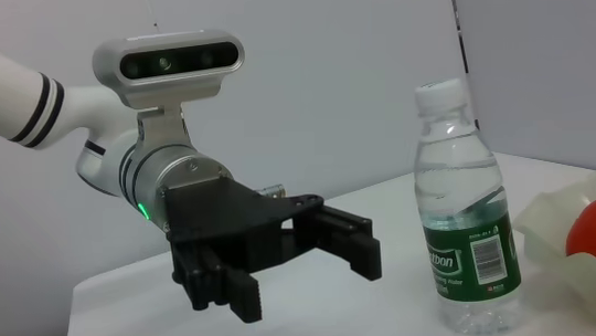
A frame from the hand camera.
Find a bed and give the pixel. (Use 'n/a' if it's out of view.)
n/a
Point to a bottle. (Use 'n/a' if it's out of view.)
(467, 241)
